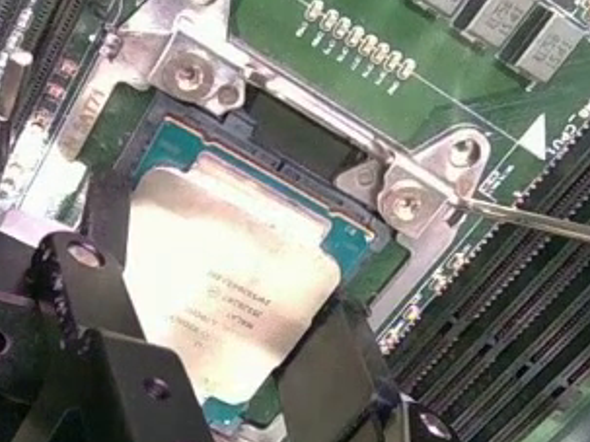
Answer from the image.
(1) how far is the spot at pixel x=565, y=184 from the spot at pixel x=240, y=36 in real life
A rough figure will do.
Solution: I'd say 3 inches.
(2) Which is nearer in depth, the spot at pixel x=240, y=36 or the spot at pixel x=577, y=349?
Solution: Pretty sure it's the spot at pixel x=240, y=36.
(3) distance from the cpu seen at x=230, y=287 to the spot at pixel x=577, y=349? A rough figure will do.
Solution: It's about 3 inches.
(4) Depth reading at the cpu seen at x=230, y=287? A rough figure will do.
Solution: About 6 inches.
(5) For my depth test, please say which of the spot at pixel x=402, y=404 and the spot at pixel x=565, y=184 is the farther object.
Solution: That would be the spot at pixel x=565, y=184.
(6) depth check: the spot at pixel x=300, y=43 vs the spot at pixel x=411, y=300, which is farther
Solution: The spot at pixel x=411, y=300 lies farther out.
